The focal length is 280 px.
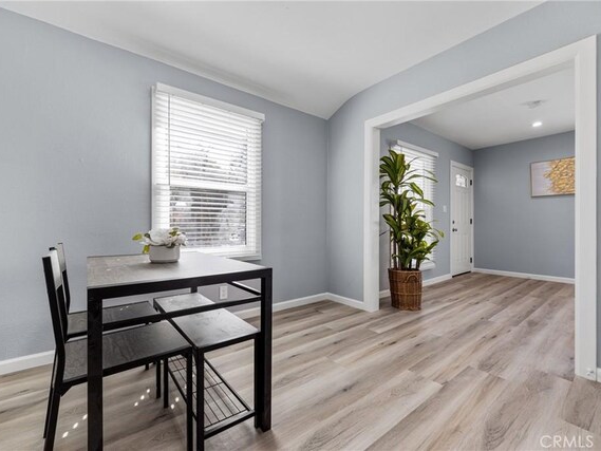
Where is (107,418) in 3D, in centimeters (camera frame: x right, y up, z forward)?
(-101, -101, 141)

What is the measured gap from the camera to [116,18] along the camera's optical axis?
2.00 m

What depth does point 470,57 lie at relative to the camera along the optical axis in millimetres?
2423

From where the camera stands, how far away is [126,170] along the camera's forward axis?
88.0 inches

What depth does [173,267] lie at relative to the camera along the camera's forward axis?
143cm

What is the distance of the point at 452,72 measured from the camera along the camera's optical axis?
8.31 feet

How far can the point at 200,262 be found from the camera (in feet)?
5.28

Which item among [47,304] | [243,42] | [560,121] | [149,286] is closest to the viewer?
[149,286]

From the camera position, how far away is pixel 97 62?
6.97 feet

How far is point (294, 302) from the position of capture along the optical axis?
134 inches

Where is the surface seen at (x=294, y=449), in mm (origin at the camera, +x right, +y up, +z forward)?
(-32, -1011, 1256)

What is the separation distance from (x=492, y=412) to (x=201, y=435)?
152 centimetres

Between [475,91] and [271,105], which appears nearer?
[475,91]

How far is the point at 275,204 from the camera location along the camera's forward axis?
3223 mm

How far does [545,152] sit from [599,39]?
163 inches

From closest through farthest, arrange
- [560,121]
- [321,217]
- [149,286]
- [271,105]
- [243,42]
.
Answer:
[149,286] → [243,42] → [271,105] → [321,217] → [560,121]

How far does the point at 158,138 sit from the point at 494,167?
619cm

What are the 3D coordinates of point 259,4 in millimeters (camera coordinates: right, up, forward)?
(-304, 1601, 2011)

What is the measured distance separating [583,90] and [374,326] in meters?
2.38

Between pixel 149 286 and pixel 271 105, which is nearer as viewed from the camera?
pixel 149 286

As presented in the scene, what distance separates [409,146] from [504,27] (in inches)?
80.7

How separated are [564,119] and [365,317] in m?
4.40

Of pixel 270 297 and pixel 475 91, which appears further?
pixel 475 91
